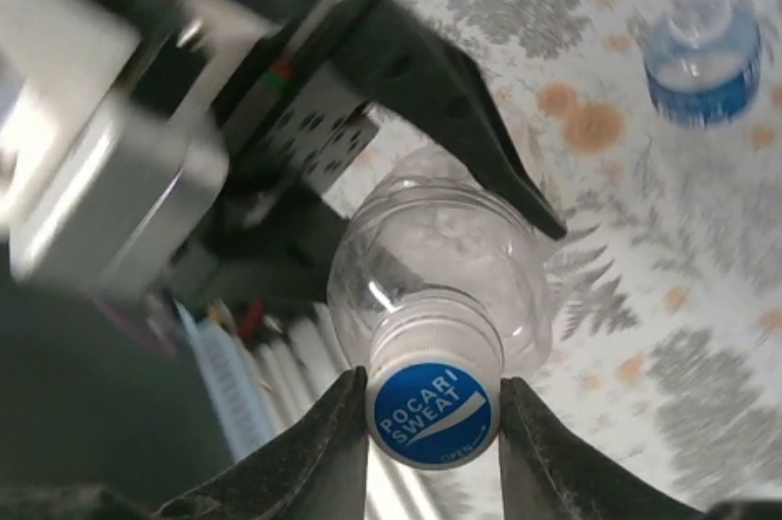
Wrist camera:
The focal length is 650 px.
the way the blue-labelled bottle has to move sideways to be horizontally centred in the shot: left.
Toward the cap at column 433, row 418, the blue-labelled bottle must move in the image in this vertical direction: down.
Pushing the blue-labelled bottle to the cap at column 433, row 418 moves it, in depth from the camera, closer
Moving the cap at column 433, row 418 over to the blue-labelled bottle requires a horizontal shift in the frame to the right.
